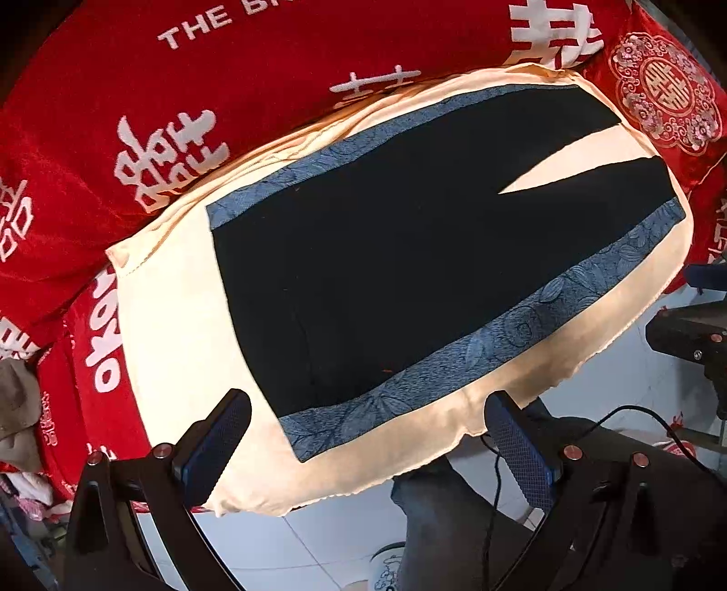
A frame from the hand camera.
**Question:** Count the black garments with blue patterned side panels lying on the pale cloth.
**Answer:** There is one black garment with blue patterned side panels on the pale cloth.

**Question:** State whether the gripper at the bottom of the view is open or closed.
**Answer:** The gripper is open, with its two fingers spread wide apart.

**Question:** What depth would a depth sensor at the camera report for the white tiled floor near [318, 537]? Report lengths in cm. Use a full sentence.
**Answer:** The scene depth at the white tiled floor near [318, 537] is 73.1 cm.

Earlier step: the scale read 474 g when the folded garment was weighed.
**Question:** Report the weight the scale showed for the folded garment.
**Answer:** The scale showed 474 g for the folded garment.

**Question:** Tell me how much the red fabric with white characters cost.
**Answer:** I can't tell what the red fabric cost from the photo.

**Question:** The spot at pixel [548, 336] is how far from the camera? Report lengths in cm. Use a full sentence.
**Answer:** The spot at pixel [548, 336] is at a depth of 29.0 cm.

